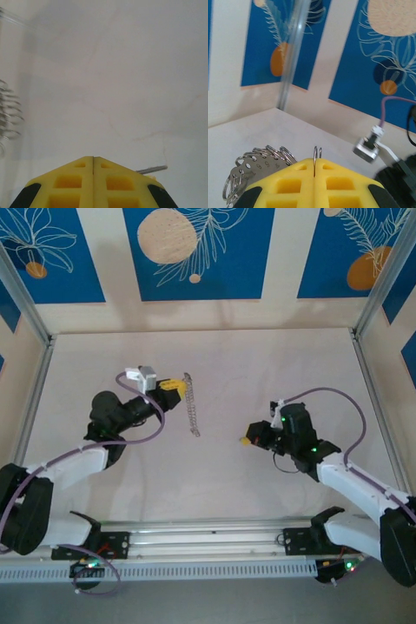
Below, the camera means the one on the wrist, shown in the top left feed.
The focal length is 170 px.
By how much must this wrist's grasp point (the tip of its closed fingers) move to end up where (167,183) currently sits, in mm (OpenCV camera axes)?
(68, 46, 78)

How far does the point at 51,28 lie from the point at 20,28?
7.87 inches

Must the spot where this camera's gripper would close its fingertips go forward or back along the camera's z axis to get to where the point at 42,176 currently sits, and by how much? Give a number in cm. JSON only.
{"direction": "back", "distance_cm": 2.7}

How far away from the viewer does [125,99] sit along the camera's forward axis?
21.8 cm

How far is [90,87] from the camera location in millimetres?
264

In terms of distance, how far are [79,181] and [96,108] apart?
7.13 inches

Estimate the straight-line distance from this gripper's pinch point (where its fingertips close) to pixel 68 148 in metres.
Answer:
0.20

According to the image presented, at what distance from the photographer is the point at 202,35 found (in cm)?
17.0

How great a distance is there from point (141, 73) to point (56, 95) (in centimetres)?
18.0

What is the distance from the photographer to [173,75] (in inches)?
7.22

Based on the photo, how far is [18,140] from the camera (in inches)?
16.25

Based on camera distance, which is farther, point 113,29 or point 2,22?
point 2,22

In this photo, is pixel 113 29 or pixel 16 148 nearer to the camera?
pixel 113 29

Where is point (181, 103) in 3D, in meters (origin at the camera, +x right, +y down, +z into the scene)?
(0.077, -0.001, 0.174)

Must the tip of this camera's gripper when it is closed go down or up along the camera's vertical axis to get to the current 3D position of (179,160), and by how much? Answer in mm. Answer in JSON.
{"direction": "down", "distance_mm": 21}

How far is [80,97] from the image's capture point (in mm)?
276

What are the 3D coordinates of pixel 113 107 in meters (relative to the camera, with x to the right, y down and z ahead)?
(0.012, 0.005, 0.229)

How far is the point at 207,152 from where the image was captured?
0.508ft

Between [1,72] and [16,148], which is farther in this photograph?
[1,72]

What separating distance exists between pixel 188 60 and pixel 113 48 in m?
0.10

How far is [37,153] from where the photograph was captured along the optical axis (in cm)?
34.4

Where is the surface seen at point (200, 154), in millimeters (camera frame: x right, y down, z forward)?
(86, 46, 158)

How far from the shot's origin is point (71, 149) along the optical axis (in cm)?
27.5

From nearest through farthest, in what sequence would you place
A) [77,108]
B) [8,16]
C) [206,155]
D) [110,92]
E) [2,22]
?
[206,155], [110,92], [77,108], [8,16], [2,22]

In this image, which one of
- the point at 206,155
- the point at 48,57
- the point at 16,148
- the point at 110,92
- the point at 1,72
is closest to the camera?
the point at 206,155

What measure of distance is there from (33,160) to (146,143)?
0.27 m

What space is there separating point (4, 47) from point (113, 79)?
551 millimetres
